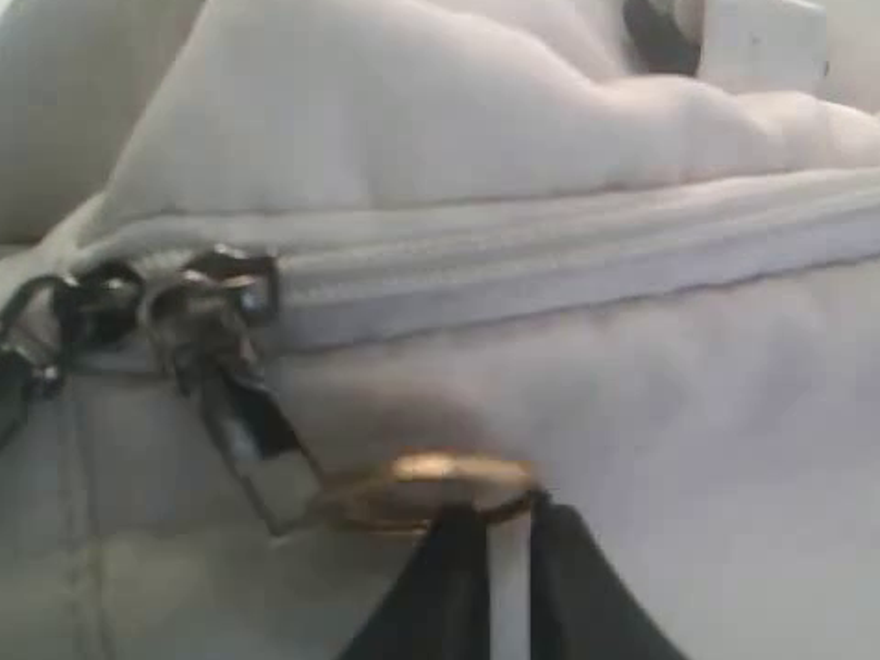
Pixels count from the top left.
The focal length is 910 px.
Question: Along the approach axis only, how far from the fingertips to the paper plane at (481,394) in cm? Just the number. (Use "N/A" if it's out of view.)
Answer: N/A

